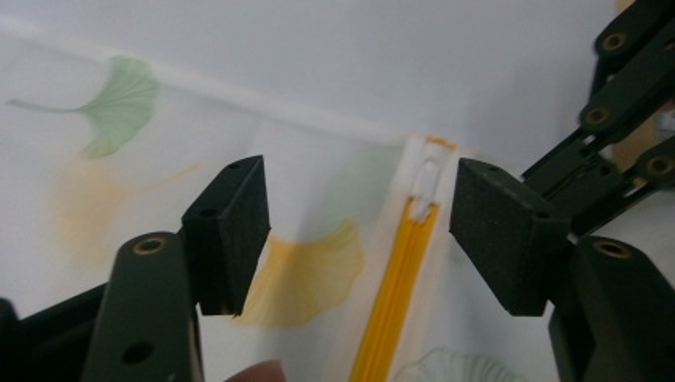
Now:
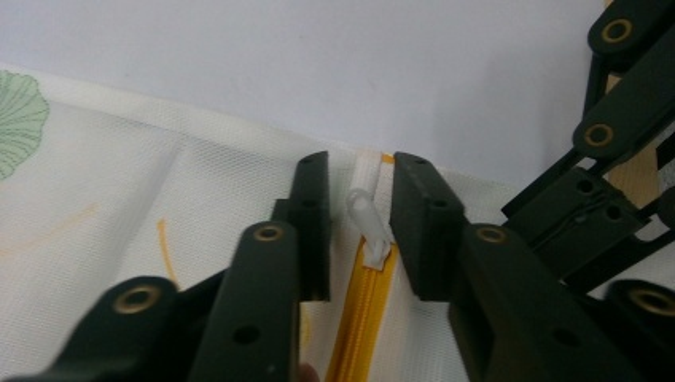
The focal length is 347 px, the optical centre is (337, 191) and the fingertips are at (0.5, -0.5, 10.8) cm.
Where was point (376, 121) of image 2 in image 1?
[420, 112]
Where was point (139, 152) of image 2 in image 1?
[230, 125]
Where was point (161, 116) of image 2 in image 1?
[248, 100]
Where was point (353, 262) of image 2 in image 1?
[400, 216]
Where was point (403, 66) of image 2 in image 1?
[443, 70]
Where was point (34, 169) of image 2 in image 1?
[148, 134]
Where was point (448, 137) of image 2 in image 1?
[478, 125]
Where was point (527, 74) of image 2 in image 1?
[545, 80]
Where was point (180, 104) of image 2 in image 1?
[263, 91]
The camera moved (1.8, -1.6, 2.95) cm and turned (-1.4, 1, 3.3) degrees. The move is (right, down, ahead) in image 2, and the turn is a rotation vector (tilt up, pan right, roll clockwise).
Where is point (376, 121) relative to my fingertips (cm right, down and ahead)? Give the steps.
In image 1: (420, 112)
Lens distortion: small
Without the rotation = (420, 112) rotated by (1.4, -1, -3.3) degrees = (409, 99)
Parallax in x = 409 - 376 = 33 px
Pixels from centre = 409 - 337 = 72 px
Depth = (focal length * move right - pixels from centre * move ahead) / parallax = (347 * 1.8 - 72 * 2.95) / 33 = (624.6 - 212.4) / 33 = 412.2 / 33 = 12.5 cm
Right of the camera = (x - centre x) * depth / focal length = (376 - 337) * 12.5 / 347 = 1.4 cm
Down from the camera = (y - centre y) * depth / focal length = (121 - 191) * 12.5 / 347 = -2.5 cm
Offset = (right, down, depth) - fingertips = (1.4, -2.5, 12.5) - (0.5, -0.5, 10.8) = (0.9, -2.0, 1.7) cm
If I closed now, would that point be between the fingertips? no
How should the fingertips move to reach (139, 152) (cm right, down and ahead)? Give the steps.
In image 1: (230, 125)
Lens distortion: small
Without the rotation = (230, 125) rotated by (1.4, -1, -3.3) degrees = (219, 122)
Parallax in x = 219 - 139 = 80 px
Pixels from centre = 219 - 337 = -118 px
Depth = (focal length * move right - pixels from centre * move ahead) / parallax = (347 * 1.8 - (-118) * 2.95) / 80 = (624.6 - (-348.1)) / 80 = 972.7 / 80 = 12.2 cm
Right of the camera = (x - centre x) * depth / focal length = (139 - 337) * 12.2 / 347 = -7.0 cm
Down from the camera = (y - centre y) * depth / focal length = (152 - 191) * 12.2 / 347 = -1.4 cm
Offset = (right, down, depth) - fingertips = (-7.0, -1.4, 12.2) - (0.5, -0.5, 10.8) = (-7.5, -0.9, 1.4) cm
If I closed now, would that point be between the fingertips? no
